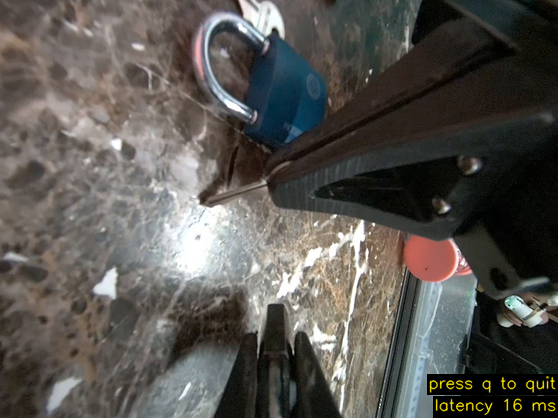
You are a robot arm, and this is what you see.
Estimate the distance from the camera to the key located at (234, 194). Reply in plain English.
From the viewpoint of this photo, the key located at (234, 194) is 9.7 centimetres away.
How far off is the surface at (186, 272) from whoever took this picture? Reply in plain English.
The surface at (186, 272) is at a depth of 9.1 centimetres.
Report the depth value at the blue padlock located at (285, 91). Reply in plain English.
Measured from the camera, the blue padlock located at (285, 91) is 9.7 centimetres away.
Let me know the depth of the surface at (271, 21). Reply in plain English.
The surface at (271, 21) appears at a camera distance of 10.5 centimetres.
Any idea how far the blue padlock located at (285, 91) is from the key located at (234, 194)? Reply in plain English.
The real-world distance between the blue padlock located at (285, 91) and the key located at (234, 194) is approximately 4.2 centimetres.
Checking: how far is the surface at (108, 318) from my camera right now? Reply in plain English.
Seen from the camera, the surface at (108, 318) lies at a depth of 7.5 centimetres.
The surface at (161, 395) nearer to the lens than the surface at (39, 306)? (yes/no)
no
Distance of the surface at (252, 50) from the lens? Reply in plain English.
The surface at (252, 50) has a depth from the camera of 10.0 centimetres.
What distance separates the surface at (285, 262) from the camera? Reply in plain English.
The estimated depth of the surface at (285, 262) from the camera is 12.8 centimetres.
